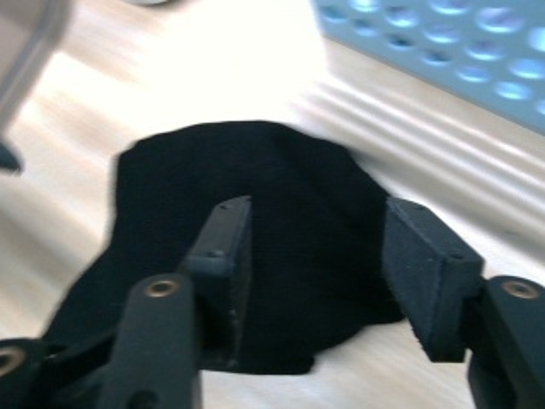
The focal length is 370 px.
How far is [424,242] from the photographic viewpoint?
7.6 centimetres

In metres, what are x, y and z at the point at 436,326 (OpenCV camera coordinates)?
(0.033, 0.024, 0.072)

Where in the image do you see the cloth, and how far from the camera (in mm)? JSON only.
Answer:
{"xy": [300, 282], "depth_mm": 133}

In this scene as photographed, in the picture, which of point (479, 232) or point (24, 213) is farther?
point (24, 213)

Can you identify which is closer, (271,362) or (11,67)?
(271,362)

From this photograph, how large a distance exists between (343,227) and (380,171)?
34mm

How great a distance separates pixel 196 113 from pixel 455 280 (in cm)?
15.0

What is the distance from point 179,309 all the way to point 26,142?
200mm

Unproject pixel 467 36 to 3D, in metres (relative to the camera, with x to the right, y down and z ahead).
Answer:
(0.063, -0.054, 0.116)

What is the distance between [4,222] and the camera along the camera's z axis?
20.5cm

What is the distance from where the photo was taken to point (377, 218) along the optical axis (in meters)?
0.143

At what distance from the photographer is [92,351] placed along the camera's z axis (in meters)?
0.063

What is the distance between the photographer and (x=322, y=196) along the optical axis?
146 millimetres

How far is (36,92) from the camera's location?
0.712 feet

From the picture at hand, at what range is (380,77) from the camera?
165mm

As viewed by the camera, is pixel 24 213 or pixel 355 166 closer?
pixel 355 166

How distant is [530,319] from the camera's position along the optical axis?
58mm

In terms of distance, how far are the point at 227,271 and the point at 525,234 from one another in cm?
12.6
